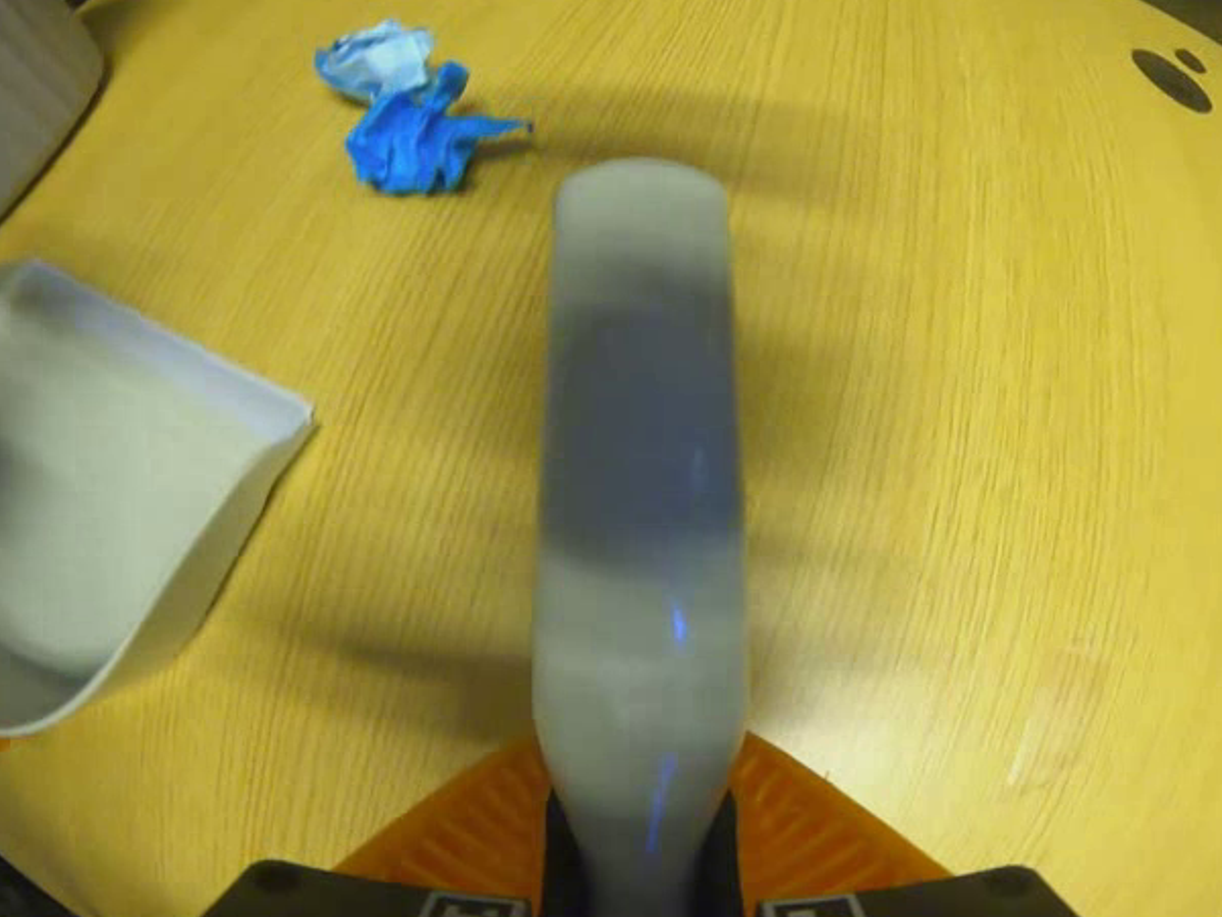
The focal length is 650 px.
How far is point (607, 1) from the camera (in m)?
0.22
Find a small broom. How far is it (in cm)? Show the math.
Position in the image: (640, 483)
Endpoints: (534, 667), (744, 667)
Apparent size = 744 - 534 = 210 px
True size: about 3.5 cm
Depth = focal length * true size / apparent size = 650 * 3.5 / 210 = 10.8 cm
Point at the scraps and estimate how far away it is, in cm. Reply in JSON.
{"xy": [406, 117], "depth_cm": 18.3}
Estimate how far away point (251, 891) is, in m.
0.06
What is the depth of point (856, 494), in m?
0.18
